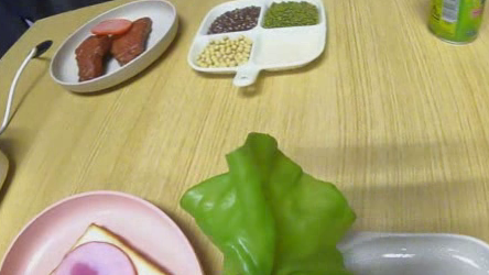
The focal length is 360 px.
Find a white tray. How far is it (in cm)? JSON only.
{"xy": [289, 47], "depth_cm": 38.5}
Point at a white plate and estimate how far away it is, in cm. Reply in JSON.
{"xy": [156, 9], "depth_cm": 52.2}
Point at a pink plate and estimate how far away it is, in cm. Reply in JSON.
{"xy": [122, 212], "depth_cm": 27.3}
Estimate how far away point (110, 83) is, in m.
0.419
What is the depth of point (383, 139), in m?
0.295
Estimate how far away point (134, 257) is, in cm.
23.9
